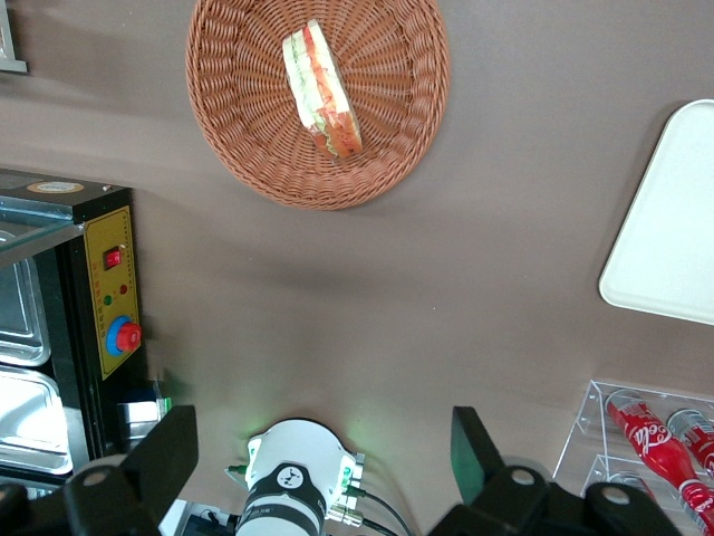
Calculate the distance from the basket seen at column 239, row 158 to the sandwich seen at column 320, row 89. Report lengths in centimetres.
roughly 15.3 centimeters

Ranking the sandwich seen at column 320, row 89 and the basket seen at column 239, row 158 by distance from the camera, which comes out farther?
the basket

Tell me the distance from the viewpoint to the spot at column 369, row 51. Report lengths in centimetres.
roughly 49.8 centimeters

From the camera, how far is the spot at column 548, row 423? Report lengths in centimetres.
roughly 68.1 centimeters

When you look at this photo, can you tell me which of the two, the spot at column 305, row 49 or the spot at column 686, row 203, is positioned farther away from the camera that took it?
the spot at column 686, row 203

